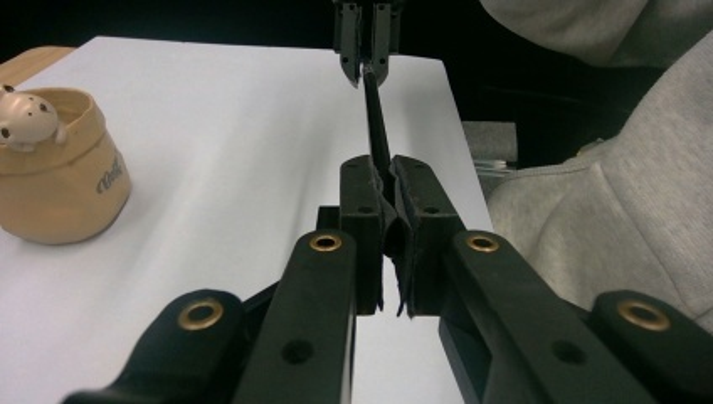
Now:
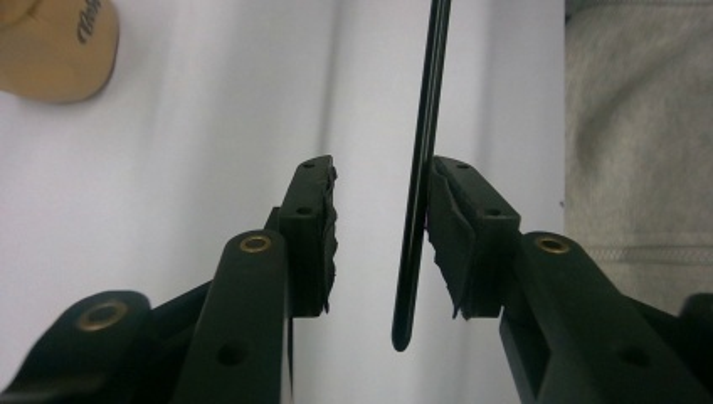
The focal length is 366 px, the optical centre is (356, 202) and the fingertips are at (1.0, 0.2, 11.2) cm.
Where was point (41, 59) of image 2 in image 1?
[59, 199]
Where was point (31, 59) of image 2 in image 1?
[51, 198]
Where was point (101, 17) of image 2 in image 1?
[119, 181]
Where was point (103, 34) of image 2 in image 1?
[116, 192]
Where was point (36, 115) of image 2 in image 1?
[30, 254]
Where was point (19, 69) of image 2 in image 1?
[37, 207]
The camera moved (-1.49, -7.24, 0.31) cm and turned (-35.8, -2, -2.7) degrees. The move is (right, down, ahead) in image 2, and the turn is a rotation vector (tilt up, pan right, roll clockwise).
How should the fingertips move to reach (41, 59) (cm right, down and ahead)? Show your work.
Same point in image 1: (59, 199)
Lens distortion: small
With the camera's turn undone = (59, 199) rotated by (35.8, 2, 2.7) degrees = (16, -81)
Disparity in y = -81 − 59 = -140 px
Pixels from centre = -81 − 202 = -283 px
Depth = (focal length × move down − pixels from centre × move ahead) / disparity = (366 × (-7.24) − (-283) × 0.31) / (-140) = (-2649.84 − (-87.73)) / (-140) = -2562.11 / (-140) = 18.3 cm
Right of the camera ≈ -15.9 cm
Down from the camera ≈ -7.2 cm
Offset = (right, down, depth) − fingertips = (-15.9, -7.2, 18.3) − (1.0, 0.2, 11.2) = (-16.9, -7.4, 7.1) cm
Would closing now pinch that exact spot? no
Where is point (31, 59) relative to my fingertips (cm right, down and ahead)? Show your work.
Same point in image 1: (51, 198)
Lens distortion: small
With the camera's turn undone = (51, 198) rotated by (35.8, 2, 2.7) degrees = (6, -83)
Disparity in y = -83 − 59 = -142 px
Pixels from centre = -83 − 202 = -285 px
Depth = (focal length × move down − pixels from centre × move ahead) / disparity = (366 × (-7.24) − (-285) × 0.31) / (-142) = (-2649.84 − (-88.35)) / (-142) = -2561.49 / (-142) = 18.0 cm
Right of the camera = (x − centre x) × depth / focal length = (31 − 356) × 18.0 / 366 = -16.0 cm
Down from the camera = (y − centre y) × depth / focal length = (59 − 202) × 18.0 / 366 = -7.0 cm
Offset = (right, down, depth) − fingertips = (-16.0, -7.0, 18.0) − (1.0, 0.2, 11.2) = (-17.0, -7.2, 6.8) cm
Would closing now pinch that exact spot? no
